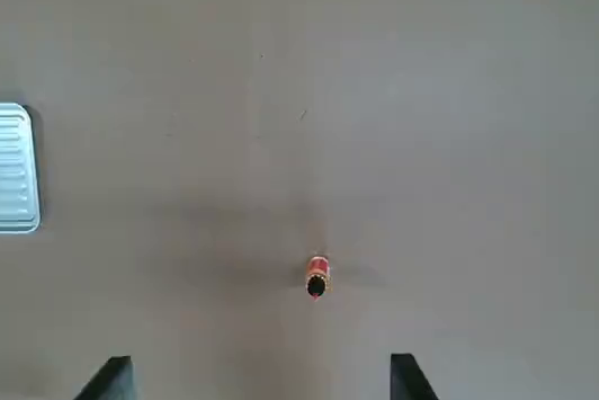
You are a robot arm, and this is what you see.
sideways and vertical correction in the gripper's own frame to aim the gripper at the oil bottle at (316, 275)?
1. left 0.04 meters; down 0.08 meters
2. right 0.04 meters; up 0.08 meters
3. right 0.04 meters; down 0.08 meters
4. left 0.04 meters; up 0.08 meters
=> 3. right 0.04 meters; down 0.08 meters
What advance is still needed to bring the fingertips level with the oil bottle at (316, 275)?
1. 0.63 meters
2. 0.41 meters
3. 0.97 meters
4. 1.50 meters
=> 2. 0.41 meters
